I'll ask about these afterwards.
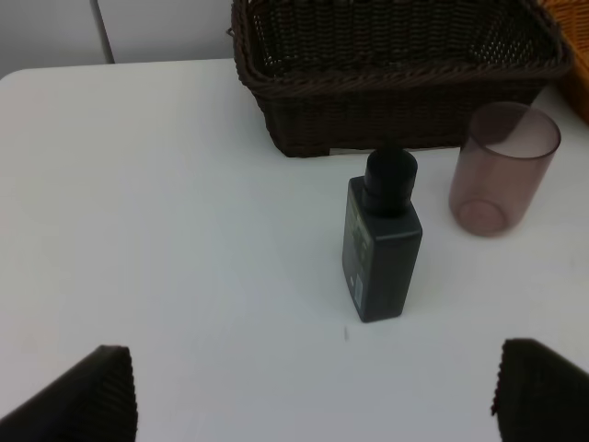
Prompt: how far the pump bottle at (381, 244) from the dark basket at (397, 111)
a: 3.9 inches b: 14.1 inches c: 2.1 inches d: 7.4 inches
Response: d

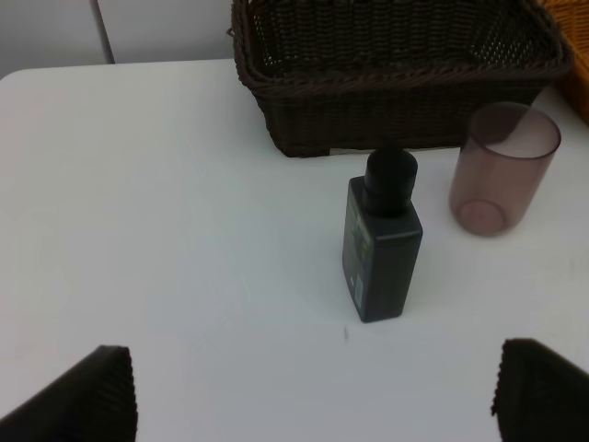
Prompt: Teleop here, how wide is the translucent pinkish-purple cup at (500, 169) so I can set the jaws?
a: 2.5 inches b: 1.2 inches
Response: a

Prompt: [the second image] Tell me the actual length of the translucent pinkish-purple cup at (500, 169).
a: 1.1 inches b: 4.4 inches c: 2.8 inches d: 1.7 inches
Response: b

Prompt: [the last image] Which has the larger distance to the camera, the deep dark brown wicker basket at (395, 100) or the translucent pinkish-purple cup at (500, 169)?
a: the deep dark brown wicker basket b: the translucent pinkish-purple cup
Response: a

